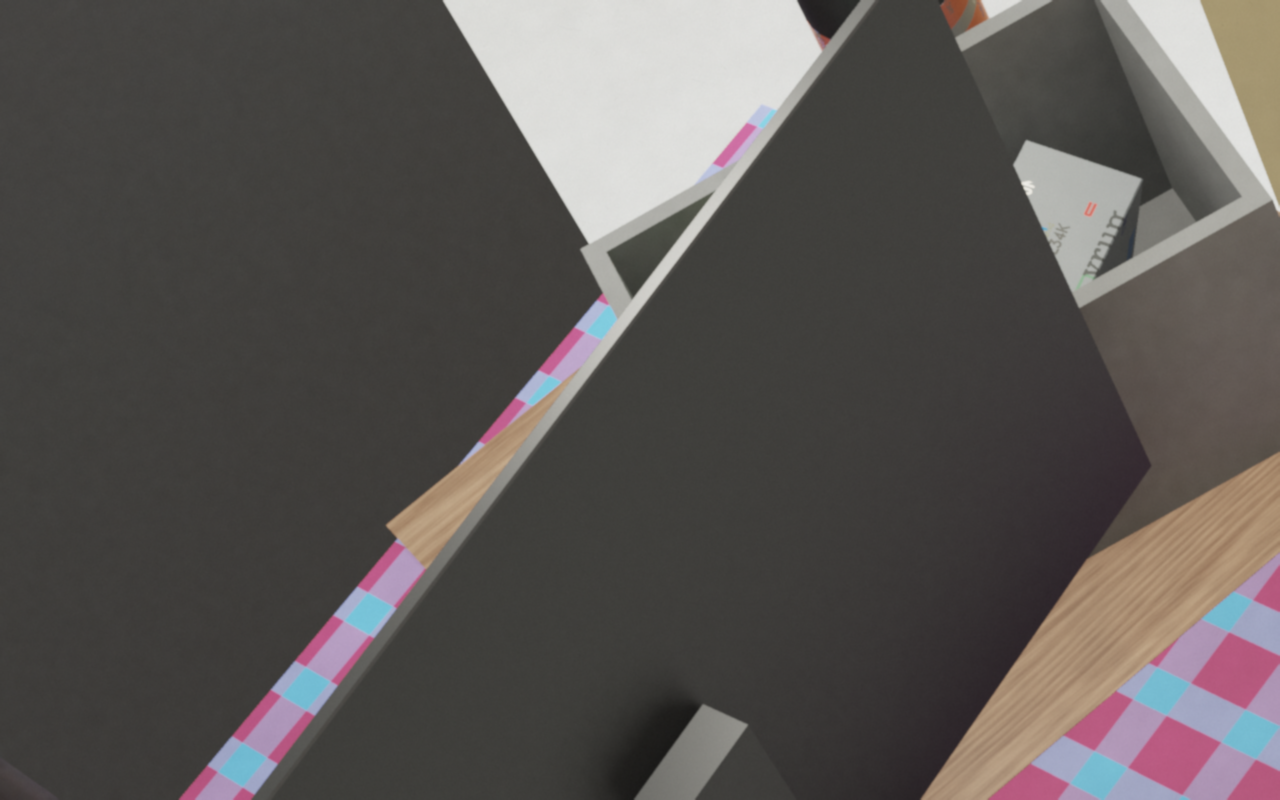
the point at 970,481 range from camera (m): 1.73
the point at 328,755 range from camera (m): 1.46
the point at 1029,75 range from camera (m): 1.98
